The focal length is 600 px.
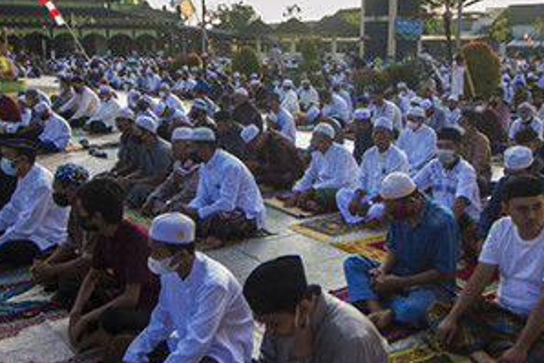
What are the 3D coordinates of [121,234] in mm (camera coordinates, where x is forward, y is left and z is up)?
(3718, 898, -315)

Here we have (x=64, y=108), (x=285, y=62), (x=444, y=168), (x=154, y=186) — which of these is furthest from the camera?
(x=285, y=62)

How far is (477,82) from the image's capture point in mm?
17104

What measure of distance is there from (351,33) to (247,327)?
54.8 m

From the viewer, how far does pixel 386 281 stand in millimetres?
3954

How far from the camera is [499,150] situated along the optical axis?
33.8 feet

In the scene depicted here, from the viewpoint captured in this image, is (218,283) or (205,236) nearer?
(218,283)

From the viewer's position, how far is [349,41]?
54.5 metres

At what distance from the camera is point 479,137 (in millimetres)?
6914

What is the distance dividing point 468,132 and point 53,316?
194 inches

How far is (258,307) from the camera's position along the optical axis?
233cm

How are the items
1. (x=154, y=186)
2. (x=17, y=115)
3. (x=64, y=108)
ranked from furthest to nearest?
(x=64, y=108)
(x=17, y=115)
(x=154, y=186)

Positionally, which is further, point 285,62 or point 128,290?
point 285,62

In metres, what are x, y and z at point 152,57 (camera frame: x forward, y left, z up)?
(34.98, 6.81, 7.25)

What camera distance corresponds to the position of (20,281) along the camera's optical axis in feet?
16.4

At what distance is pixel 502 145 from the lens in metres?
10.3

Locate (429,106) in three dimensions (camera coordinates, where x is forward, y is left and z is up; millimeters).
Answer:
(11944, -3263, 1543)

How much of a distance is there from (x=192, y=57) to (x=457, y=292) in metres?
25.5

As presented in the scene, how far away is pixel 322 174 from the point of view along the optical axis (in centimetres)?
706

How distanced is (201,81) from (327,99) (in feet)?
14.0

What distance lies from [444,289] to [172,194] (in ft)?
12.3

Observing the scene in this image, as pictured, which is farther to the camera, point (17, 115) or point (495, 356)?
point (17, 115)

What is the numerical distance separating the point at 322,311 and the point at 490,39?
5369cm
